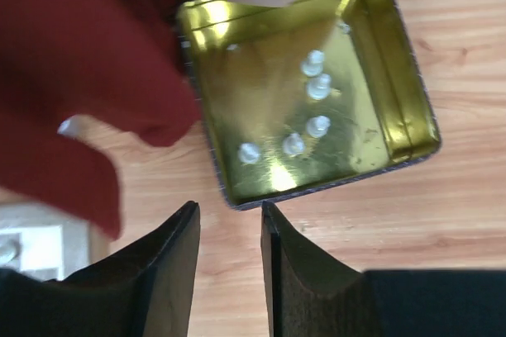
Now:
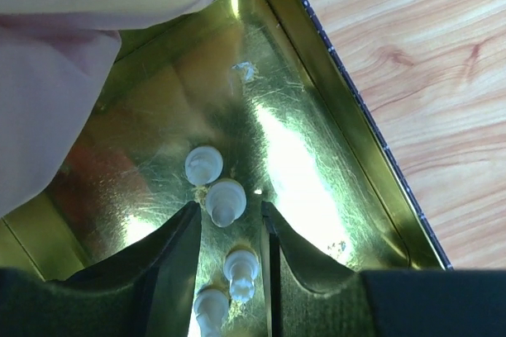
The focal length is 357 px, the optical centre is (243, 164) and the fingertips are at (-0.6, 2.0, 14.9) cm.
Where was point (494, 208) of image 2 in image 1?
[464, 139]
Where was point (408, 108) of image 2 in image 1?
[425, 72]
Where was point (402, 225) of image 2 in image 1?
[412, 132]
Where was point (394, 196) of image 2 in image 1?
[414, 117]
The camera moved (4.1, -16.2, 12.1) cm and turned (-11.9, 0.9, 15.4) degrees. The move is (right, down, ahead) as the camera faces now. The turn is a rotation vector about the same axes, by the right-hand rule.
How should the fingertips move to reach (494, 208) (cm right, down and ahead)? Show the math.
In image 1: (464, 139)
Lens distortion: small
Corrected for the turn = (464, 139) rotated by (11.9, -0.9, -15.4) degrees = (443, 3)
Disparity in y = 3 − 208 = -205 px
Pixels from centre = 3 − 164 = -161 px
Depth = (focal length × move down − pixels from centre × move ahead) ÷ disparity = (357 × (-16.2) − (-161) × 12.1) ÷ (-205) = (-5783.4 − (-1948.1)) ÷ (-205) = -3835.3 ÷ (-205) = 18.7 cm
Right of the camera ≈ 13.3 cm
Down from the camera ≈ 2.3 cm
Offset = (right, down, depth) − fingertips = (13.3, 2.3, 18.7) − (-0.6, 2.0, 14.9) = (13.9, 0.3, 3.8) cm
Between the fingers? no
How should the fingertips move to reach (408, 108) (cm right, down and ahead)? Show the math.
In image 1: (425, 72)
Lens distortion: small
Corrected for the turn = (425, 72) rotated by (11.9, -0.9, -15.4) degrees = (391, -61)
Disparity in y = -61 − 108 = -169 px
Pixels from centre = -61 − 164 = -225 px
Depth = (focal length × move down − pixels from centre × move ahead) ÷ disparity = (357 × (-16.2) − (-225) × 12.1) ÷ (-169) = (-5783.4 − (-2722.5)) ÷ (-169) = -3060.9 ÷ (-169) = 18.1 cm
Right of the camera = (x − centre x) × depth ÷ focal length = (408 − 243) × 18.1 ÷ 357 = 8.4 cm
Down from the camera = (y − centre y) × depth ÷ focal length = (108 − 164) × 18.1 ÷ 357 = -2.8 cm
Offset = (right, down, depth) − fingertips = (8.4, -2.8, 18.1) − (-0.6, 2.0, 14.9) = (9.0, -4.8, 3.2) cm
Between the fingers? no
